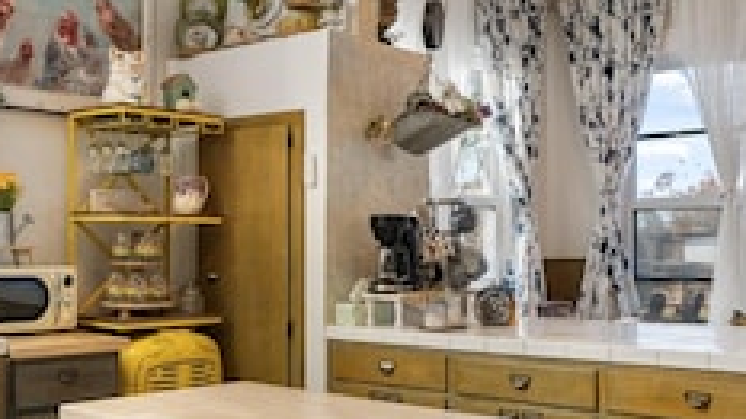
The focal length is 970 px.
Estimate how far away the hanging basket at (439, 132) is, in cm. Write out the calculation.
Opposite edges: (392, 138), (477, 125)
Actual size ~ 34.3 cm
Size in pixels = sqrt((477 - 392)**2 + (138 - 125)**2) = 86 px
Distance = focal length * actual size / size in pixels = 970 * 34.3 / 86 = 386.9 cm
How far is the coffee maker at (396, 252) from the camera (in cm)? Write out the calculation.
Opposite edges: (394, 213), (398, 288)
Actual size ~ 28.2 cm
Size in pixels = sqrt((398 - 394)**2 + (288 - 213)**2) = 75 px
Distance = focal length * actual size / size in pixels = 970 * 28.2 / 75 = 364.7 cm
